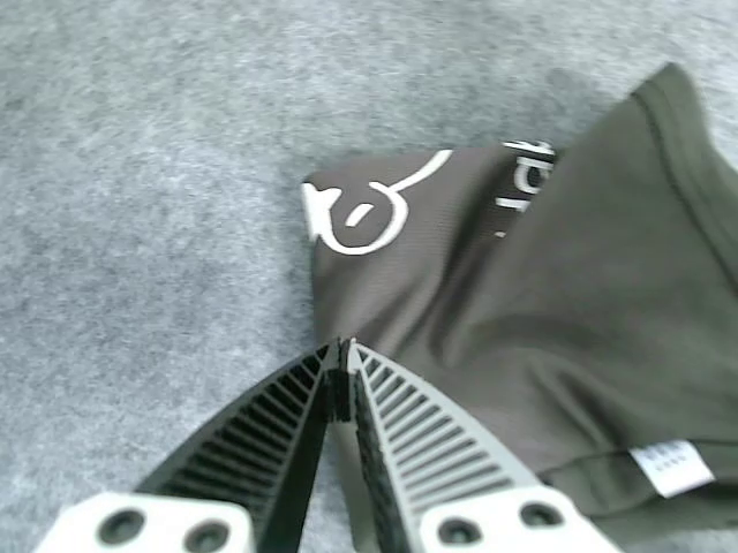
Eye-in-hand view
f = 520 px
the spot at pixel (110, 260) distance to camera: 19.5 cm
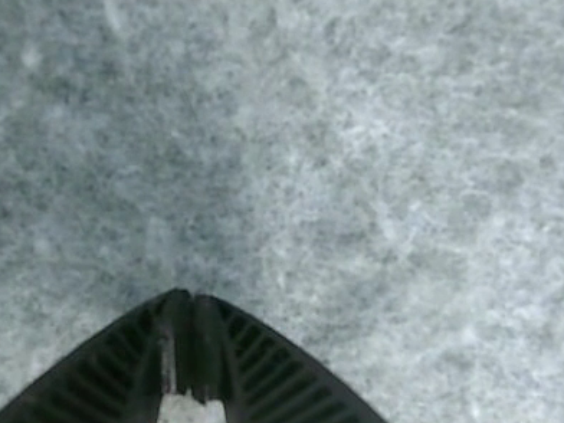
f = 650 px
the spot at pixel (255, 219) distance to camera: 12.2 cm
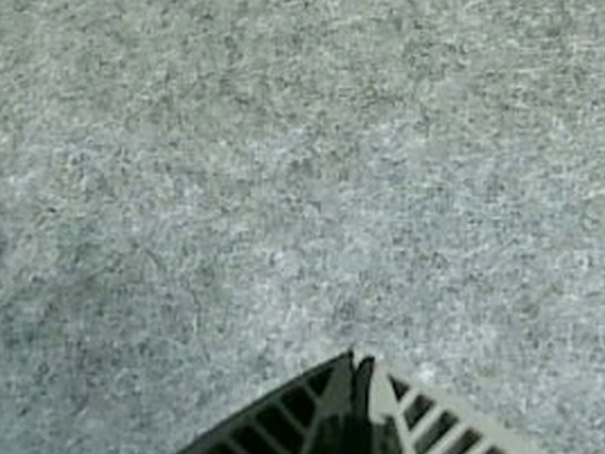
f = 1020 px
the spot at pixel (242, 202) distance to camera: 20.2 cm
